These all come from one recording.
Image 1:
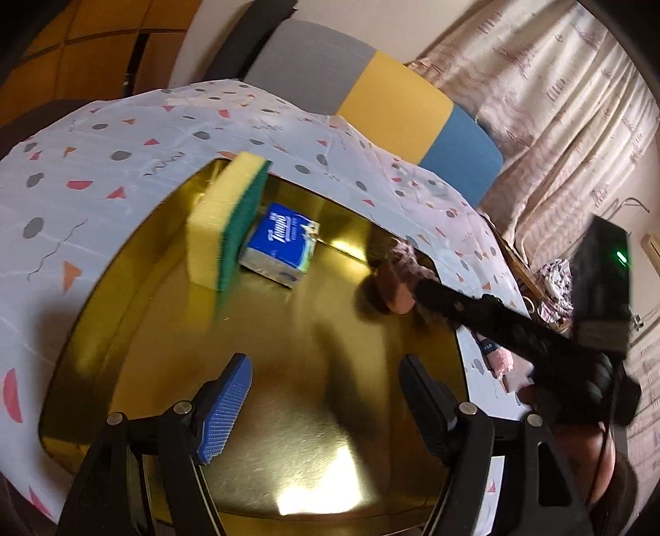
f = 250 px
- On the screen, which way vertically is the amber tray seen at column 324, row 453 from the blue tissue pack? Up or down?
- down
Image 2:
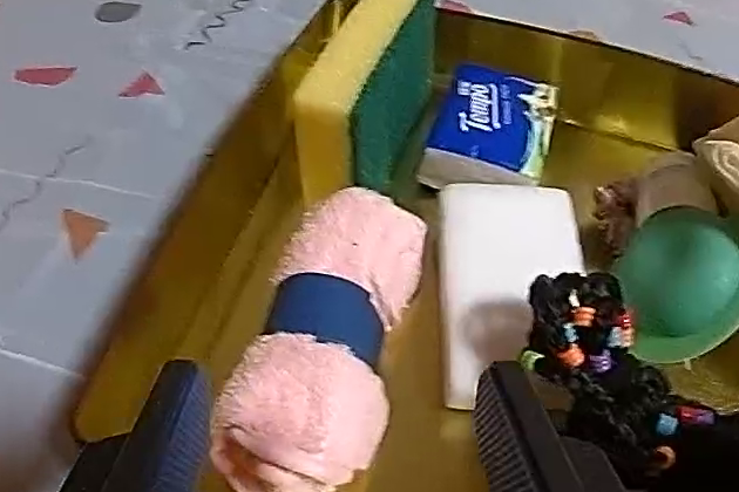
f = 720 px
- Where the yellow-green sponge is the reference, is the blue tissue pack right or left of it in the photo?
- right
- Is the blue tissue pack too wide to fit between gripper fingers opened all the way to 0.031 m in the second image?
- yes
